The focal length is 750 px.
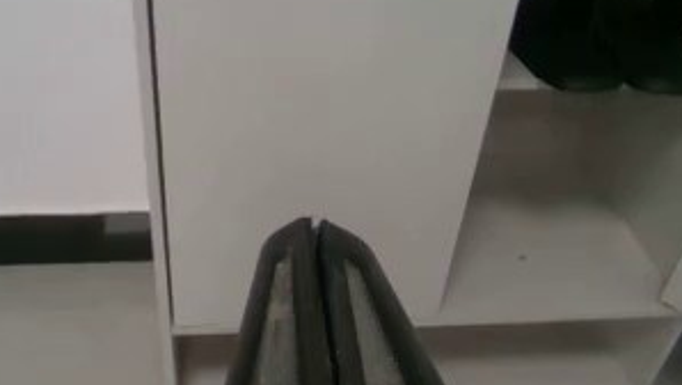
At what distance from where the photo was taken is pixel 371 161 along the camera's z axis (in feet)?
2.146

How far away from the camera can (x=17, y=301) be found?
0.941m

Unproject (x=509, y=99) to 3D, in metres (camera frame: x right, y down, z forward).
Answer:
(0.209, -0.114, 1.000)

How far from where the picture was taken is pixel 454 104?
2.097 ft

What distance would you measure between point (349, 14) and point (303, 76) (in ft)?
0.188

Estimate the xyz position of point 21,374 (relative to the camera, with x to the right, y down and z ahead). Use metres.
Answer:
(-0.385, 0.218, 0.856)

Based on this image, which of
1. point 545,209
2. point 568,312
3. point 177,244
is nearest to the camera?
point 177,244

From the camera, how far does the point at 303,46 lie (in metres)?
0.580

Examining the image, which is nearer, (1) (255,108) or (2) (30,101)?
(1) (255,108)

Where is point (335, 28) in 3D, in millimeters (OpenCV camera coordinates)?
(-6, -120, 578)

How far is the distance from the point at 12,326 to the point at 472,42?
0.661 m

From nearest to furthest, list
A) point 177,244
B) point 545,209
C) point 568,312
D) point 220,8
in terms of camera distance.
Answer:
point 220,8 < point 177,244 < point 568,312 < point 545,209

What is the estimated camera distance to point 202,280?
69.1 cm

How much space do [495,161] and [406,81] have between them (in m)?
0.430

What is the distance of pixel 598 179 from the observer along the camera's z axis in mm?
1010

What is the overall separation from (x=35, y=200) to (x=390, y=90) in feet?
1.838

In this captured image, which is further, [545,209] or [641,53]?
[545,209]

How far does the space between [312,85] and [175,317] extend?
26.7 cm

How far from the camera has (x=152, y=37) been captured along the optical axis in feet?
1.788

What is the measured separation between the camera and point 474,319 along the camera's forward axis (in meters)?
0.796

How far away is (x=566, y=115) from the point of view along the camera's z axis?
1.027 meters

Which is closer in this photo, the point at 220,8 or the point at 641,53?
the point at 220,8

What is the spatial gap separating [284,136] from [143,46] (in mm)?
138
